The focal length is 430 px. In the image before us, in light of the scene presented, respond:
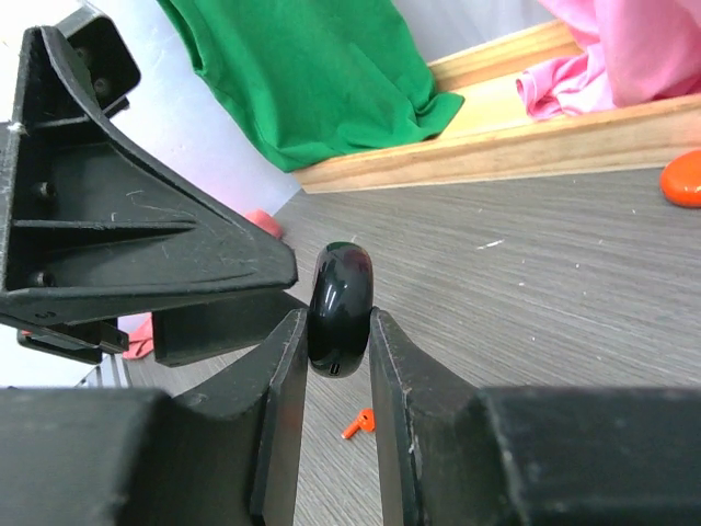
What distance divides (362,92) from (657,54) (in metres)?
0.379

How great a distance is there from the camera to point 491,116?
1.770ft

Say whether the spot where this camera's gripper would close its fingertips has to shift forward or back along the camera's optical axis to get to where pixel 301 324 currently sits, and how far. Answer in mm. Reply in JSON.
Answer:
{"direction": "back", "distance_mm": 21}

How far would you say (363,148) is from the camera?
63.5 centimetres

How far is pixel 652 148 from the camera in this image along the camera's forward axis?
33.5cm

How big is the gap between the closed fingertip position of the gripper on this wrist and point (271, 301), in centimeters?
6.9

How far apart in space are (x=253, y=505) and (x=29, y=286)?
0.299 feet

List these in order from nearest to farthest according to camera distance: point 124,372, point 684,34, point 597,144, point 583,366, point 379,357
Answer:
1. point 379,357
2. point 583,366
3. point 684,34
4. point 597,144
5. point 124,372

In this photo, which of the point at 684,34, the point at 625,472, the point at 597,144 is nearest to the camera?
the point at 625,472

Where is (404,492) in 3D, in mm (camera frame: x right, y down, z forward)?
(9, 34, 64)

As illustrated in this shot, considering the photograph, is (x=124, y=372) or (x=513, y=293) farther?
(x=124, y=372)

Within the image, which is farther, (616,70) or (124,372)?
(124,372)

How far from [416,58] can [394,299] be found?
1.320ft

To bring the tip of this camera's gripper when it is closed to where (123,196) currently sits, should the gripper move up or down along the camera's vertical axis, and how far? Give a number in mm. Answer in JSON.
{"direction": "up", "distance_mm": 40}

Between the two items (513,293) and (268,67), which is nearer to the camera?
(513,293)

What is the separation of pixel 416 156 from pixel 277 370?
0.440 meters

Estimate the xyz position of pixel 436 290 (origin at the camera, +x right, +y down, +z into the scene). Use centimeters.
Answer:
(8.3, 2.1, 39.0)

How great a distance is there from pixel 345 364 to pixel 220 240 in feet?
0.187

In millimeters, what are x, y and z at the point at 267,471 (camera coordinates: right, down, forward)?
(-13, 34, 72)

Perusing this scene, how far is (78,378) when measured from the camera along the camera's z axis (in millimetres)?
697

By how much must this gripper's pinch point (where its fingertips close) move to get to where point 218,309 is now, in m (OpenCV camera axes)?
(-0.059, 0.002, 0.058)

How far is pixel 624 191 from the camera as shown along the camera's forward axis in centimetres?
34.7

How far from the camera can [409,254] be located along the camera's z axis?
44.8 cm

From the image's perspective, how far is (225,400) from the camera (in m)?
0.072

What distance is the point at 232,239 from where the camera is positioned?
0.439 feet

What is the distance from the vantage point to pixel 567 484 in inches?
1.15

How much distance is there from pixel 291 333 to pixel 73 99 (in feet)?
0.361
